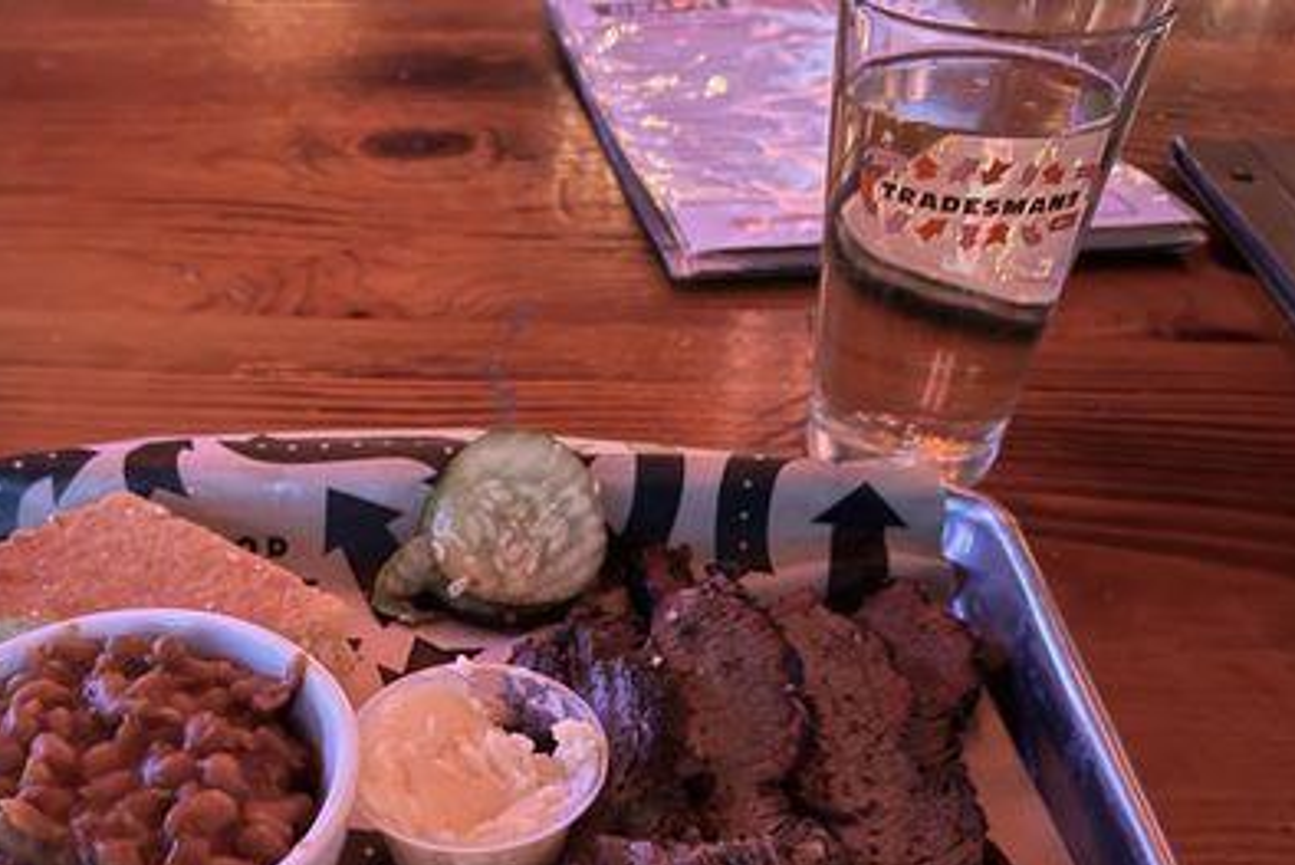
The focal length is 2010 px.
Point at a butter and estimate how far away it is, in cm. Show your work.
Position in the image: (468, 767)
Edges: (363, 751), (596, 787)
Size in pixels = √((596 − 363)² + (787 − 751)²) = 236 px
Actual size ≈ 5.8 cm
Distance = focal length × actual size ÷ size in pixels = 2010 × 5.8 ÷ 236 = 49.4 cm
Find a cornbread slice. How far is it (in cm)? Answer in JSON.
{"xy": [103, 583], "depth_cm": 52.5}
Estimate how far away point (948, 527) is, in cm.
54.9
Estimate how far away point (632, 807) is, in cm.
48.0
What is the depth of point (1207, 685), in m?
0.517
